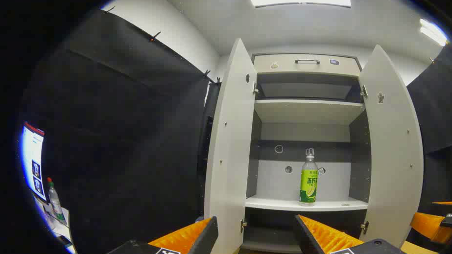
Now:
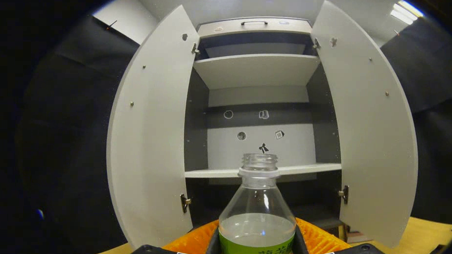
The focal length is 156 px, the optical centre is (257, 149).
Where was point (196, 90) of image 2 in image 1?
[255, 127]
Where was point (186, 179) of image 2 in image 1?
[246, 208]
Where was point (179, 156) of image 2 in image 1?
[243, 187]
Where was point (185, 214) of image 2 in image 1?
[240, 235]
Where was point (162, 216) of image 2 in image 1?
[229, 239]
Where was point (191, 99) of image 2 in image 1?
[250, 137]
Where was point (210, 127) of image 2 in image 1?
[261, 159]
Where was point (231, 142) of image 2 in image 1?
[279, 174]
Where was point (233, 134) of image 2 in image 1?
[282, 167]
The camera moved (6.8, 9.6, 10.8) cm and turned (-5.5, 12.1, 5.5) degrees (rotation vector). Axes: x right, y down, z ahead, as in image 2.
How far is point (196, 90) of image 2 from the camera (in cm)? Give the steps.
In image 1: (255, 127)
Lens distortion: too large to triangulate
Estimated depth ≈ 53.2 cm
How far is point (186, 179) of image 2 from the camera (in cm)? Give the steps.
In image 1: (246, 208)
Lens distortion: too large to triangulate
Estimated depth ≈ 39.6 cm
